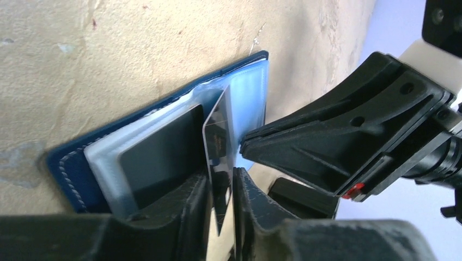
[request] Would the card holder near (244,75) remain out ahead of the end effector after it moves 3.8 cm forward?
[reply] Yep
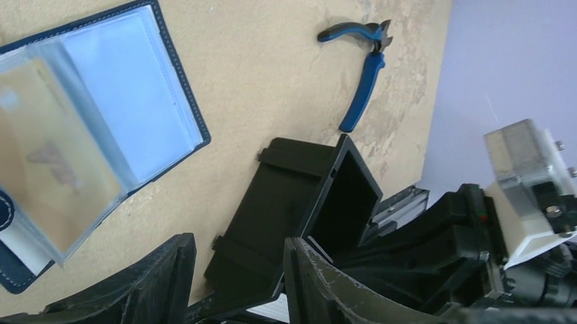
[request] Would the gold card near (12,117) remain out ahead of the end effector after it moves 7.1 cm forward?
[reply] Nope
